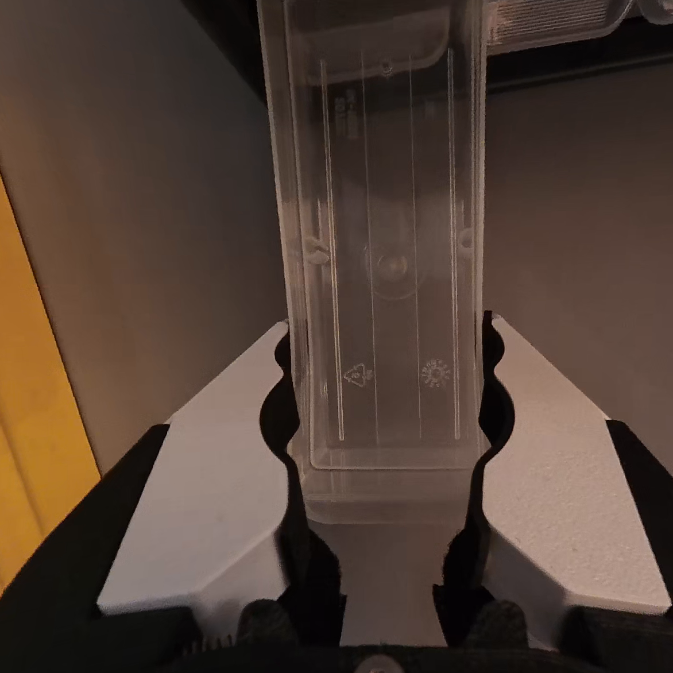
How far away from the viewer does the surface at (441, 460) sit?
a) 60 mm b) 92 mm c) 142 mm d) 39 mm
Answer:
c)
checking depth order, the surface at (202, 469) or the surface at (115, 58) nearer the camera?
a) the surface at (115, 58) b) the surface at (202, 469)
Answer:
b)
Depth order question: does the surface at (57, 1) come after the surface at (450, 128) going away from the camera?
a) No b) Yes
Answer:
b)
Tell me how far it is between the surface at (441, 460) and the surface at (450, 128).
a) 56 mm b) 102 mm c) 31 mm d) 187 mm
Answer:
b)
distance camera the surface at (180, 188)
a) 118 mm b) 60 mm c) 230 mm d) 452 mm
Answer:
c)
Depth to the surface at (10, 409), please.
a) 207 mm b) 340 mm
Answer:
a)
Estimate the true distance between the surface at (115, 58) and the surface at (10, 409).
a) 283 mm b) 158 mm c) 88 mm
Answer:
b)
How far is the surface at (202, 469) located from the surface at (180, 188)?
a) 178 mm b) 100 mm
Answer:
a)
